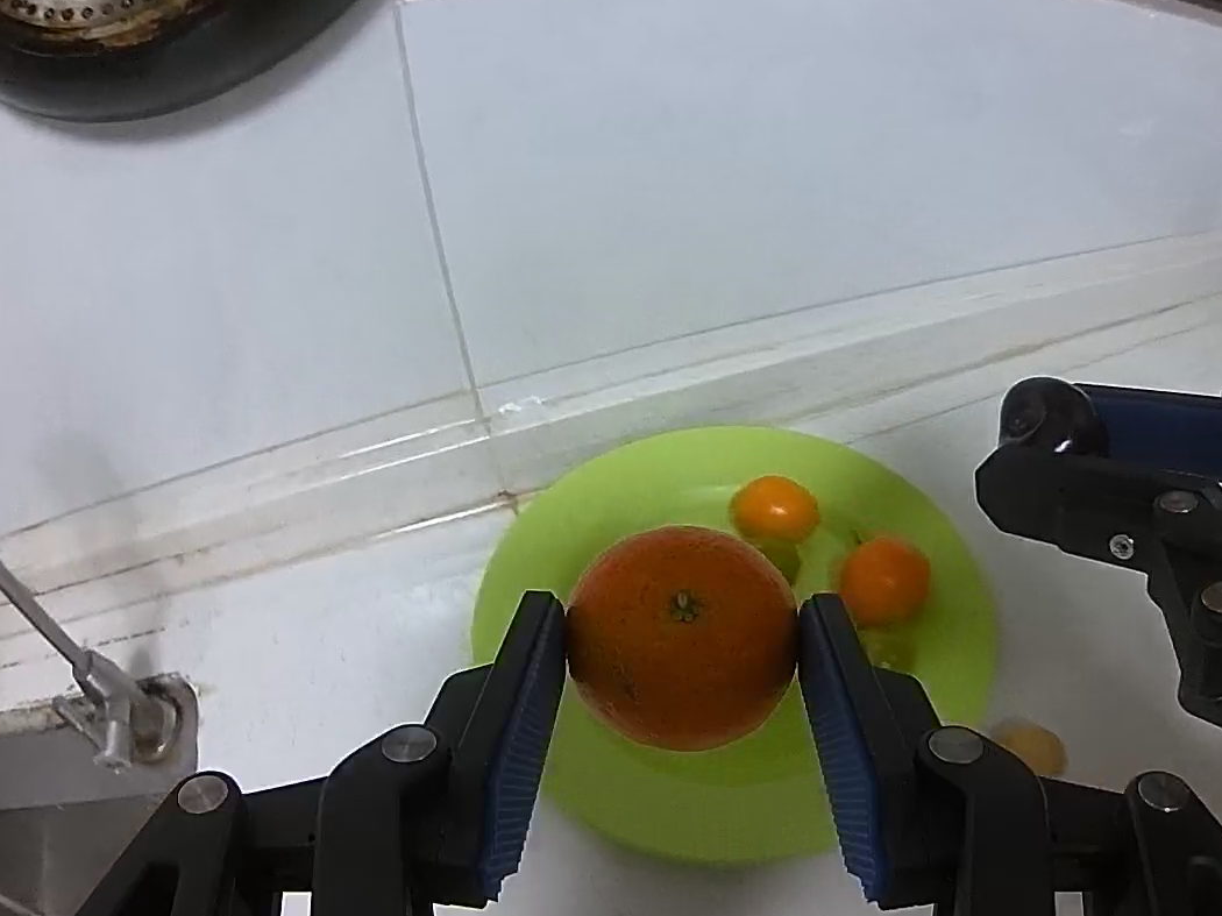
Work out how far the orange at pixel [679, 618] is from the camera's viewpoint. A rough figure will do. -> 11 cm
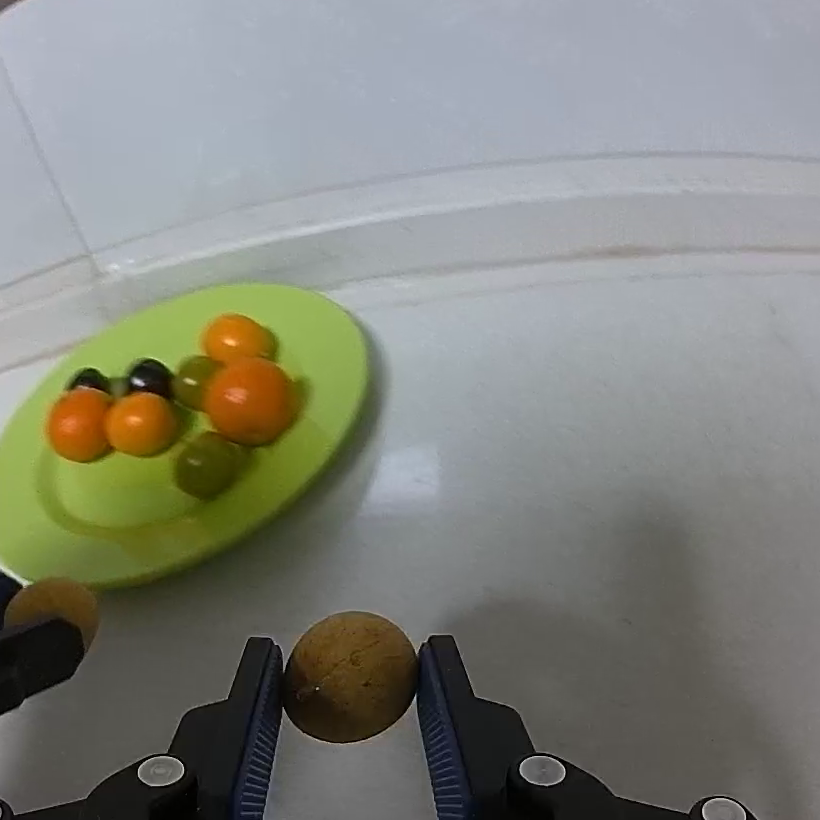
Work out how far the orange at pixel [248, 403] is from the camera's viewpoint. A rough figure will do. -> 26 cm
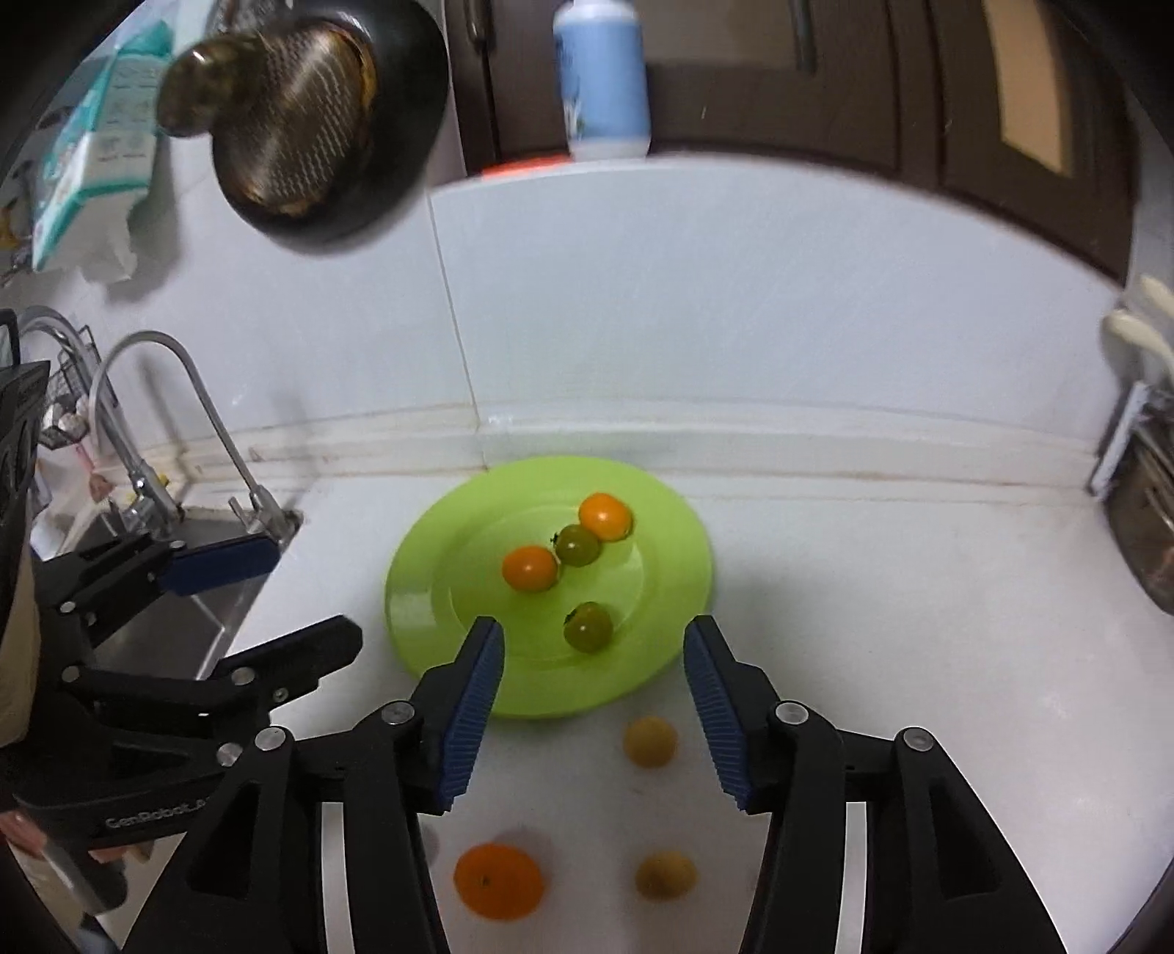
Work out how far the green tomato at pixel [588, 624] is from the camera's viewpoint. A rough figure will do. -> 24 cm
